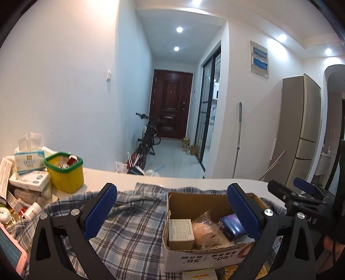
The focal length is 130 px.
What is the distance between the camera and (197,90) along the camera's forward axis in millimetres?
3188

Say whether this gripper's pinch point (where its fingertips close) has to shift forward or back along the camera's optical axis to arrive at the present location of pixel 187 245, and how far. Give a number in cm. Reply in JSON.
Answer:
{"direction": "forward", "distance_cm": 4.5}

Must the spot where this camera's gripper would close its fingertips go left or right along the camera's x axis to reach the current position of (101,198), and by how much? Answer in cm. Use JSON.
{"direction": "left", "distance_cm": 5.1}

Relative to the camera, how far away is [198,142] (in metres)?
2.898

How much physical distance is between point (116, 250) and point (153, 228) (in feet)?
0.337

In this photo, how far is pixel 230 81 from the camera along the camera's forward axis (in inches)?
51.25

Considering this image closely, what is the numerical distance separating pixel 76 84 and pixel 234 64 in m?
1.610

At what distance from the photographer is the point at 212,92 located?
223.9cm

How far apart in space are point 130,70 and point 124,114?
0.659 m

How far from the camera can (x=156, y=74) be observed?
3634 mm

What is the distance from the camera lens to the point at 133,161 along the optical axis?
5.128 feet

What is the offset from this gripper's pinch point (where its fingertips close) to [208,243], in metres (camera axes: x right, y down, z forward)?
(0.063, 0.135, 0.046)

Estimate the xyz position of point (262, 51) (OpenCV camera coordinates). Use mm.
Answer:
(1236, -1281, 1145)

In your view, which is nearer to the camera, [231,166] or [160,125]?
[231,166]

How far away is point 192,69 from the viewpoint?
11.760 ft

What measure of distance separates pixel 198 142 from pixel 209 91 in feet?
3.834

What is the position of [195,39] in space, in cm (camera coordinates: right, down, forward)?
(43.4, -202.6, 189.3)

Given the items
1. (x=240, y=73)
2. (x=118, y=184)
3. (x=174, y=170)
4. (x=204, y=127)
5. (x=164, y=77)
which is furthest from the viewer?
(x=164, y=77)

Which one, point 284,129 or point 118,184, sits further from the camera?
point 284,129

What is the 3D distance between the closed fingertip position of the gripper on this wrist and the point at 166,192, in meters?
0.286

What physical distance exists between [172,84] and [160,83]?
356 millimetres

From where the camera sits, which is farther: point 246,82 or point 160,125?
point 160,125

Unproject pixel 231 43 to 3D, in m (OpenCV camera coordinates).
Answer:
(0.733, -1.263, 1.160)

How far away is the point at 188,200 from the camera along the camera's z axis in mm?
248

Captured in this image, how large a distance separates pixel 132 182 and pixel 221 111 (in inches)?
55.14

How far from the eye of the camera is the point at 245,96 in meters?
1.345

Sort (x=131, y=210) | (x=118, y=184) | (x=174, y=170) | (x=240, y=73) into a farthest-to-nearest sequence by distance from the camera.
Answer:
1. (x=174, y=170)
2. (x=240, y=73)
3. (x=118, y=184)
4. (x=131, y=210)
